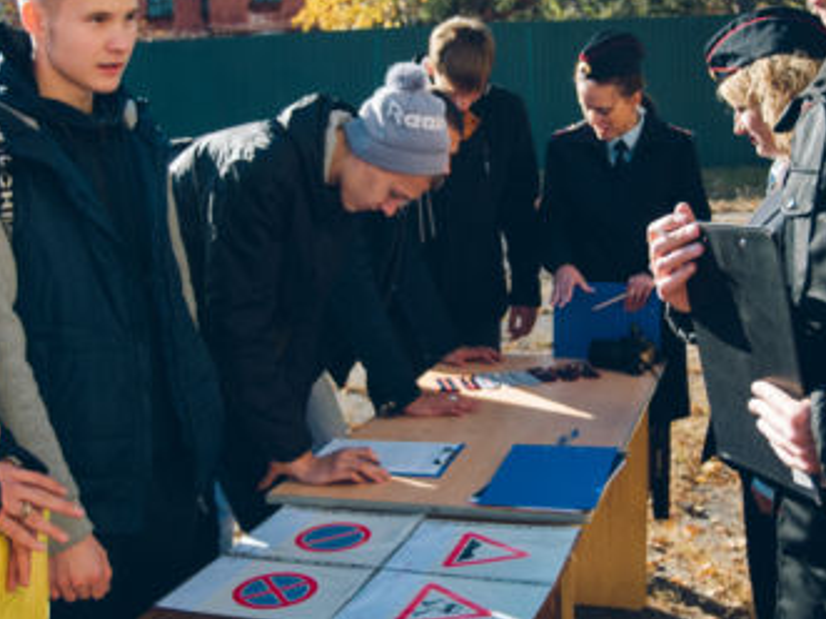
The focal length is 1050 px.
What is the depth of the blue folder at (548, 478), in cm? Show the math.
Endpoints: (475, 500), (622, 454)
True size ~ 37.4 cm
Size in pixels = sqrt((622 - 475)**2 + (500 - 454)**2) = 154 px
Depth = focal length * true size / size in pixels = 1050 * 37.4 / 154 = 255.0 cm
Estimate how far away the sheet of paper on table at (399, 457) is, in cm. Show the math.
Endpoints: (315, 453), (455, 459)
True size ~ 36.8 cm
Size in pixels = sqrt((455 - 315)**2 + (459 - 453)**2) = 140 px
Depth = focal length * true size / size in pixels = 1050 * 36.8 / 140 = 276.0 cm
